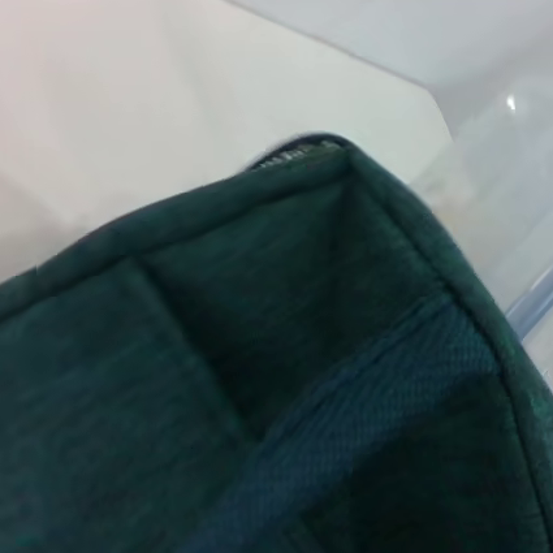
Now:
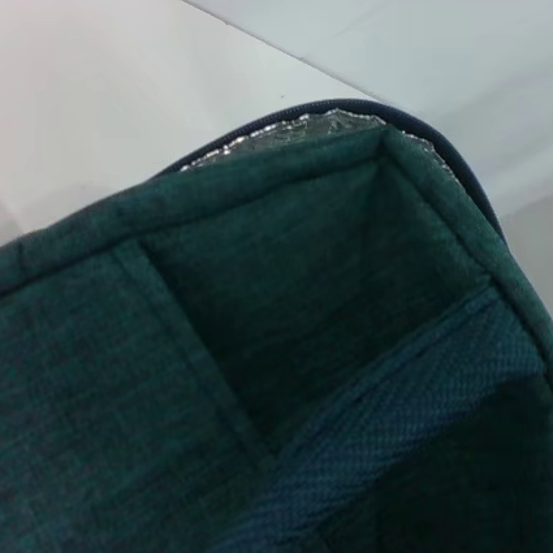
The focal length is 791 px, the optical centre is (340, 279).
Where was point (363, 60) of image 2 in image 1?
[375, 38]
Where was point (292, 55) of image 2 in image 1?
[301, 35]
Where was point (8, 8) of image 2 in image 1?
[7, 5]
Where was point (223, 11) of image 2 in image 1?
out of view
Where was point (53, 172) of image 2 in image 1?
[55, 168]
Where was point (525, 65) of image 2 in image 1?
[543, 36]
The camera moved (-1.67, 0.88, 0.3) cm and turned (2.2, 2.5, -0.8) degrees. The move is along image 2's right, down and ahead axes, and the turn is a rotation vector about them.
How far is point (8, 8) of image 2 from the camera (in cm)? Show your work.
Same point in image 1: (7, 5)
Lens distortion: small
Corrected for the turn = (7, 5) rotated by (-2.2, -2.5, 0.8) degrees = (-26, 29)
Shift in x = -26 - 8 = -34 px
Pixels from centre = -26 - 340 = -366 px
Depth = (focal length * move right - pixels from centre * move ahead) / shift = (791 * (-1.67) - (-366) * 0.3) / (-34) = (-1320.97 - (-109.8)) / (-34) = -1211.17 / (-34) = 35.6 cm
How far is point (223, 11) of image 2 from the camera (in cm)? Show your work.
Same point in image 1: out of view, so can't triangulate
Depth by eye: about 53.8 cm
